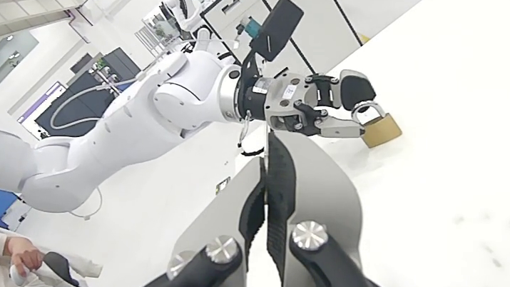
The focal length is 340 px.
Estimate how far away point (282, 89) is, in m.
0.43
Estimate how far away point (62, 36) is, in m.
6.20
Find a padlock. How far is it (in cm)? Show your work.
Location: (382, 128)
Endpoints: (365, 102), (385, 141)
Apparent size = √((385 - 365)² + (141 - 102)²) = 44 px
Physical size ≈ 5.5 cm
Distance from the camera = focal length × physical size / apparent size = 340 × 5.5 / 44 = 42.5 cm
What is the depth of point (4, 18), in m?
5.45
